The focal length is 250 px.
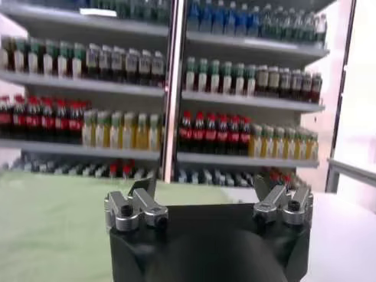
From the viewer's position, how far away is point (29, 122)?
4.789ft

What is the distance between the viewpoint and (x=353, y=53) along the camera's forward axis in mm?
2080

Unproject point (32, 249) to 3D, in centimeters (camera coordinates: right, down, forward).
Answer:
(-19.7, 13.8, 33.8)

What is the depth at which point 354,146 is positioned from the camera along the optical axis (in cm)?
218.3

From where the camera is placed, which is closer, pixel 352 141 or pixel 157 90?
pixel 157 90

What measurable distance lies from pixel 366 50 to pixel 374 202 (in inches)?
54.82

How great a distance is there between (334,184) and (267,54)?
0.911 metres

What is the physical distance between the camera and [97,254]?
334mm

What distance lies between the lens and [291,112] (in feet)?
6.030

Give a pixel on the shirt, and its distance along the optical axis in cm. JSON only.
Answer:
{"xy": [41, 214], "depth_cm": 43.5}

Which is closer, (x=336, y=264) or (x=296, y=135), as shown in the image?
(x=336, y=264)

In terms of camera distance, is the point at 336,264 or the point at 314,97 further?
the point at 314,97

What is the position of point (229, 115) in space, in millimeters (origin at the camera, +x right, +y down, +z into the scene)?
(293, -176, 1737)

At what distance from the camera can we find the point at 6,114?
1454mm

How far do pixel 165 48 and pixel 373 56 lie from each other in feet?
5.971

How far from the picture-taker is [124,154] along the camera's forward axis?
146.5cm

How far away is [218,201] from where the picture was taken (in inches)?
21.84

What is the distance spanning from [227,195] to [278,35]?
1.305 meters
